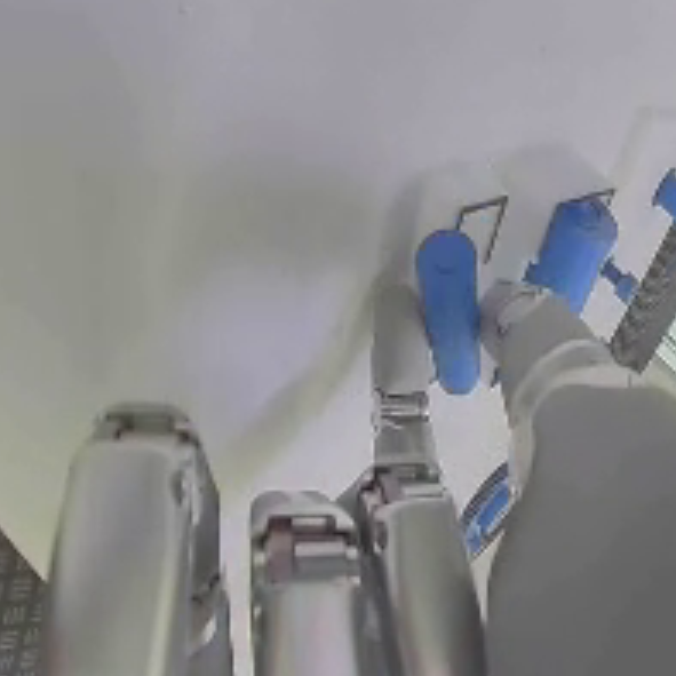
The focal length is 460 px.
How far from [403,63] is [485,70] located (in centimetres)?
2.7

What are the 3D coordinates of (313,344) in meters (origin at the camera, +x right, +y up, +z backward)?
(-0.006, -0.001, -0.125)

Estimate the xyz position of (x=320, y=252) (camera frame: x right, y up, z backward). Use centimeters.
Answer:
(-0.4, 1.6, -11.0)

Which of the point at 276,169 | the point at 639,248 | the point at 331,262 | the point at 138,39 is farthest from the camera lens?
the point at 639,248

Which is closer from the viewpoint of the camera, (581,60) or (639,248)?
(581,60)

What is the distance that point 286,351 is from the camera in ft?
0.39

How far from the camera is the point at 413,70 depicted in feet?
0.32

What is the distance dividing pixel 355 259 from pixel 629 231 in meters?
0.19

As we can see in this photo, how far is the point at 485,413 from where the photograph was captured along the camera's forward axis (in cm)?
23.1

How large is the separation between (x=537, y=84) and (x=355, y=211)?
63 millimetres

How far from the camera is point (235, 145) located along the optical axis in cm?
8.5

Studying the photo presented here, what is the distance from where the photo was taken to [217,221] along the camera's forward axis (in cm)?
9.1

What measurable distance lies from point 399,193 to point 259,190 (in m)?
0.04

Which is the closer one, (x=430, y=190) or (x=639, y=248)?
(x=430, y=190)

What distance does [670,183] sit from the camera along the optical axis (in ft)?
0.66

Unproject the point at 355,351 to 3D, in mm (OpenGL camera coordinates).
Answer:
(5, -3, -138)

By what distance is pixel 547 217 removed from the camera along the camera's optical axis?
0.432 feet

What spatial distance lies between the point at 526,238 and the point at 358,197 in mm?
59

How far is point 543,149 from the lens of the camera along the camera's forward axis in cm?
13.8

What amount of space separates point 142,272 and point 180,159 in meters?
0.02

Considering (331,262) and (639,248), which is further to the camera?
(639,248)

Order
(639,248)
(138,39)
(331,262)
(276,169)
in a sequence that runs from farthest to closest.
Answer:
(639,248) → (331,262) → (276,169) → (138,39)

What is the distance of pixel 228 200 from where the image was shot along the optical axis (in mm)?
90
